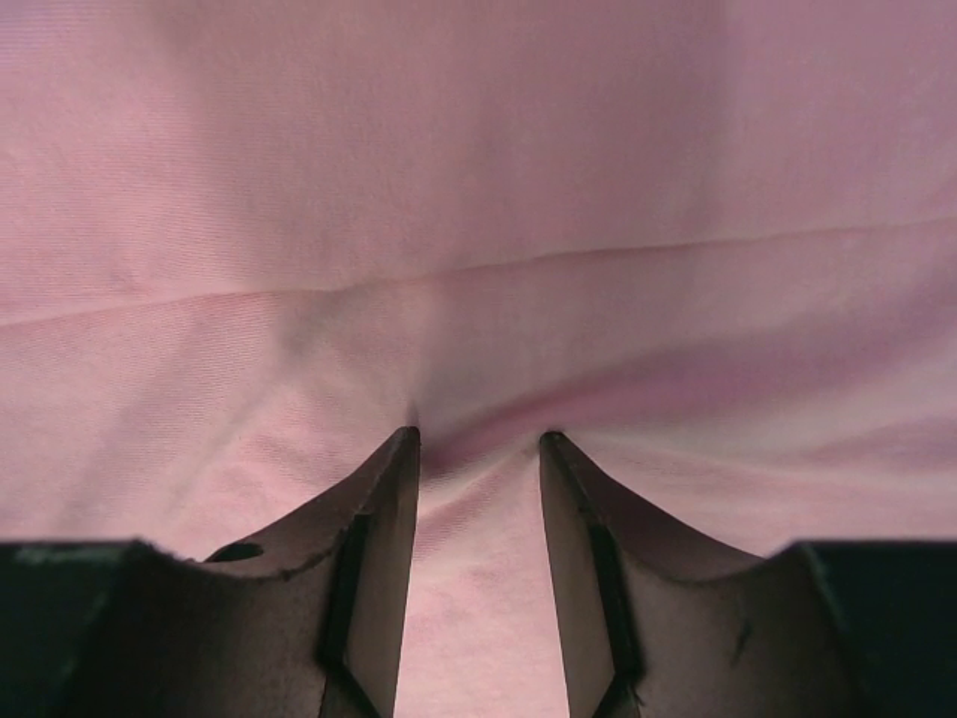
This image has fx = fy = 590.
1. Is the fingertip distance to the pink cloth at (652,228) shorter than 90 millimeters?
yep
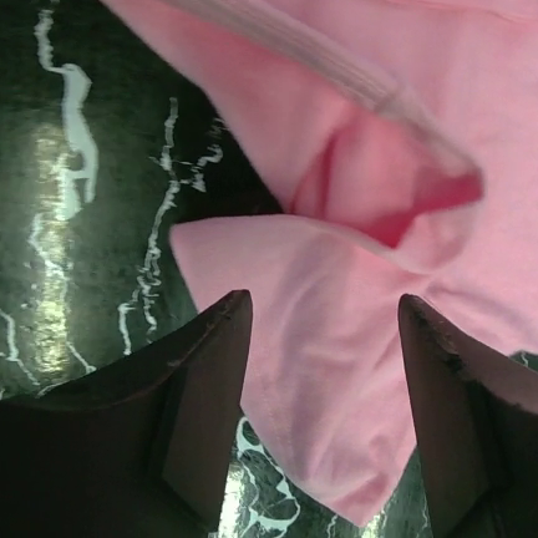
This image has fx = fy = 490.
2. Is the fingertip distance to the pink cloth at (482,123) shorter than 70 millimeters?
nope
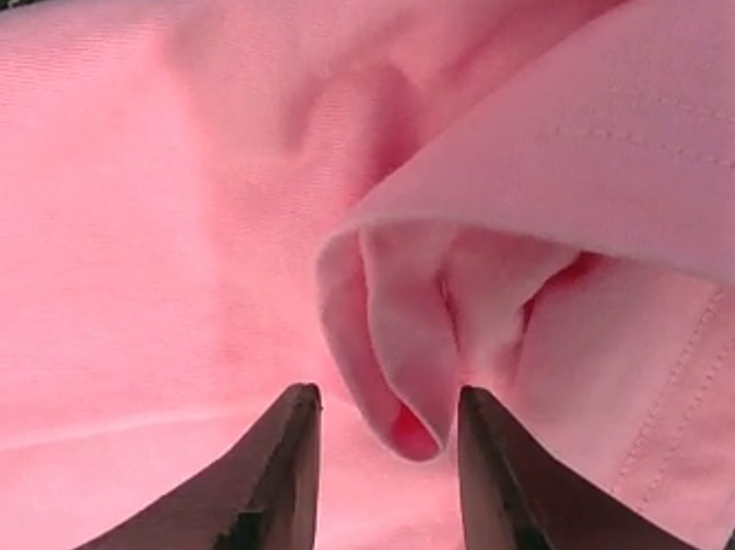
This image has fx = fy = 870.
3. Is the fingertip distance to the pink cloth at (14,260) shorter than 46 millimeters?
nope
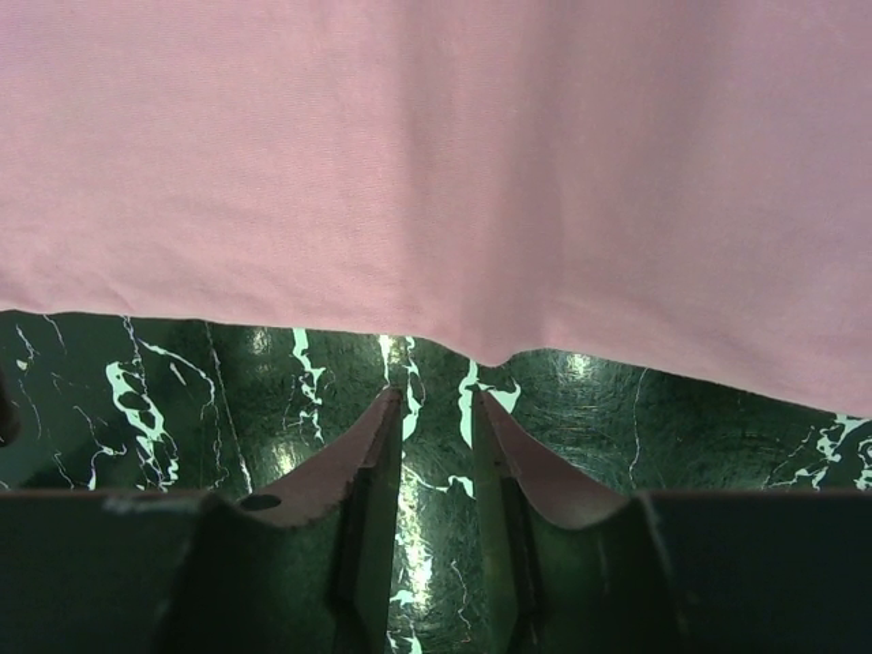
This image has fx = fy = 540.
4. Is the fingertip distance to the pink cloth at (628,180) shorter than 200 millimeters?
yep
